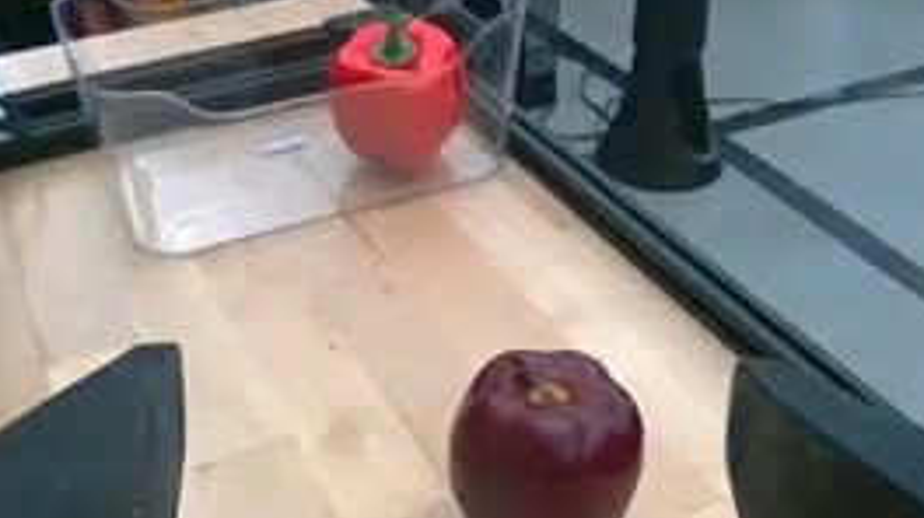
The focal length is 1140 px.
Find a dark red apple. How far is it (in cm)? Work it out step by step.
Location: (547, 428)
Edge pixels: (449, 465), (642, 465)
Apparent size = 642 - 449 = 193 px
Physical size ≈ 6.8 cm
Distance = focal length · physical size / apparent size = 1140 · 6.8 / 193 = 40.2 cm
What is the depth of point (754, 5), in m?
3.081
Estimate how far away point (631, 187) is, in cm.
230.8
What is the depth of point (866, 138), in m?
2.431
